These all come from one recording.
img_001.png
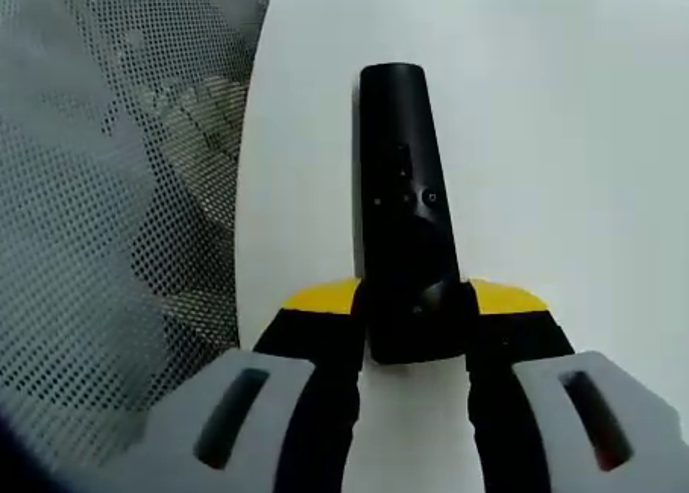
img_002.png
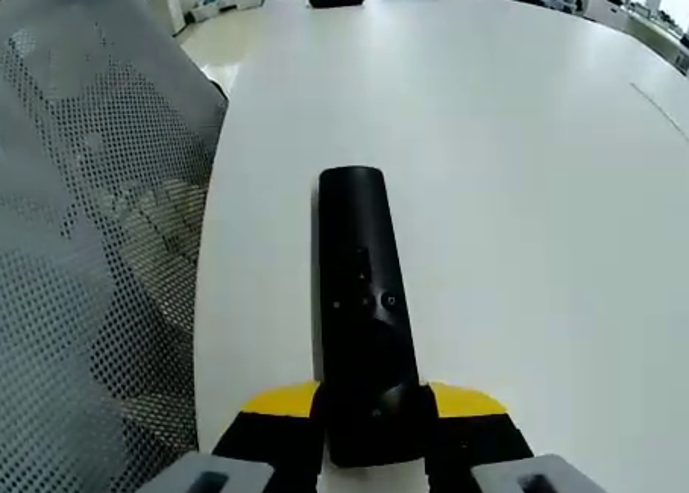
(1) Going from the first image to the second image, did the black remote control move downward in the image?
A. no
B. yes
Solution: B
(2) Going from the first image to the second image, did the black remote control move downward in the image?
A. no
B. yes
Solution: B
